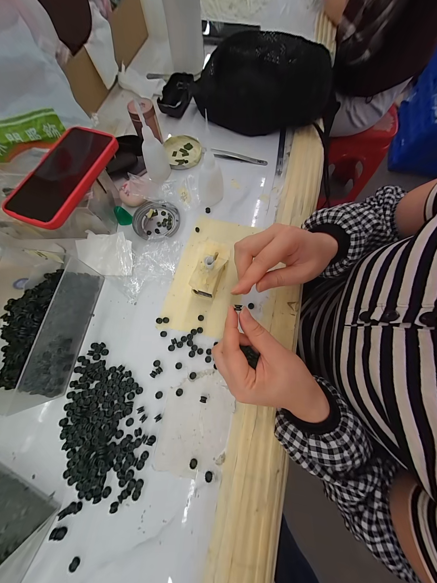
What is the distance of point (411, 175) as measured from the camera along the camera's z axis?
1.269m

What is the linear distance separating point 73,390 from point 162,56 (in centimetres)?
81.5

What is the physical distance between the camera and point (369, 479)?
7.67 inches

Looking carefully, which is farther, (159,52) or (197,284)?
(159,52)

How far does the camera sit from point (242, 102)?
1.147ft

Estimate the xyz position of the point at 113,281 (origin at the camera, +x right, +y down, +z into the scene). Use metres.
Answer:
(-0.166, -0.016, 0.291)

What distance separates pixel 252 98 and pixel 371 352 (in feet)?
1.517

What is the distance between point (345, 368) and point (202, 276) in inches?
8.14

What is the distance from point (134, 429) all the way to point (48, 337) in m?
0.164

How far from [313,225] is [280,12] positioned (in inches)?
31.02

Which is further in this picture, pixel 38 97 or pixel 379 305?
pixel 38 97

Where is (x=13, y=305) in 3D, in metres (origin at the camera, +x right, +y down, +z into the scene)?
(-0.263, 0.018, 0.237)

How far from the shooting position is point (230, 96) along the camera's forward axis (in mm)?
334

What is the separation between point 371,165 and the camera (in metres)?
0.892

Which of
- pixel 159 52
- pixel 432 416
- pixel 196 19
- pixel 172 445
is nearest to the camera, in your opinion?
pixel 432 416

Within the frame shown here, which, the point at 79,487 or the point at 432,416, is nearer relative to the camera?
the point at 432,416

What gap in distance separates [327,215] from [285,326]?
6.45 inches

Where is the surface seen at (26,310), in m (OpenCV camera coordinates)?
(-0.239, 0.024, 0.230)

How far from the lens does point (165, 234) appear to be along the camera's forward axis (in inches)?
12.40

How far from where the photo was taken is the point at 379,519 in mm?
196

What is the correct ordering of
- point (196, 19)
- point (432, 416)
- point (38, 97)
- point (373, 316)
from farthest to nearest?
1. point (196, 19)
2. point (38, 97)
3. point (373, 316)
4. point (432, 416)

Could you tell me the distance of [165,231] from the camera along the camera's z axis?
31.8cm

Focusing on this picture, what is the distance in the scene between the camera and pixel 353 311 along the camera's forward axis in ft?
0.764
